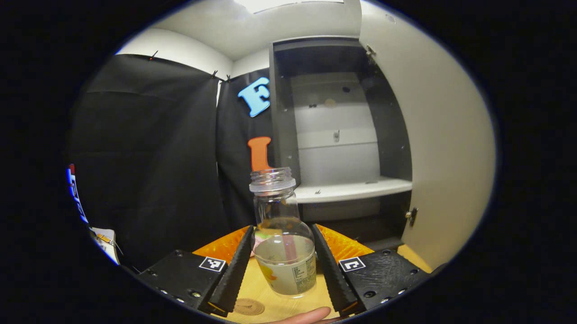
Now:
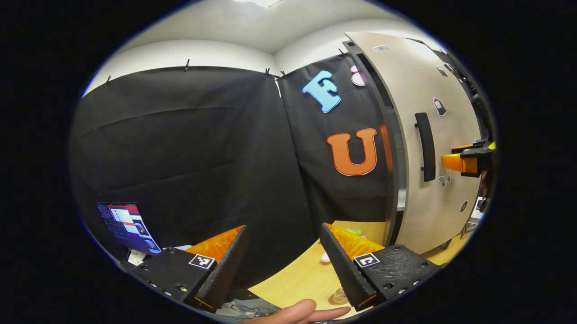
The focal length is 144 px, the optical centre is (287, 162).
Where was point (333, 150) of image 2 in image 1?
[252, 153]
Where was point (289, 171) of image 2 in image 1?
[207, 170]
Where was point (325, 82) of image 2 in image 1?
[261, 88]
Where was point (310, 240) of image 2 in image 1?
hidden
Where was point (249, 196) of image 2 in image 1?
[165, 188]
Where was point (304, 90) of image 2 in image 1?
[239, 94]
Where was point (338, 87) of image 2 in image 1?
[270, 94]
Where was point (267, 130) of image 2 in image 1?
[194, 126]
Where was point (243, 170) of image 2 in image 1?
[162, 160]
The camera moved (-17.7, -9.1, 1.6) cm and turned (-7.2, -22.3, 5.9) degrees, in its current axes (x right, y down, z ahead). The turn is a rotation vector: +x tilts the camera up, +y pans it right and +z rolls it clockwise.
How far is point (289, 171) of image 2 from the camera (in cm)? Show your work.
Same point in image 1: (207, 170)
Lens distortion: too large to triangulate
Estimated depth ≈ 96.8 cm
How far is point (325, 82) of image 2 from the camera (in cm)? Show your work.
Same point in image 1: (261, 88)
Lens distortion: too large to triangulate
Estimated depth ≈ 80.8 cm
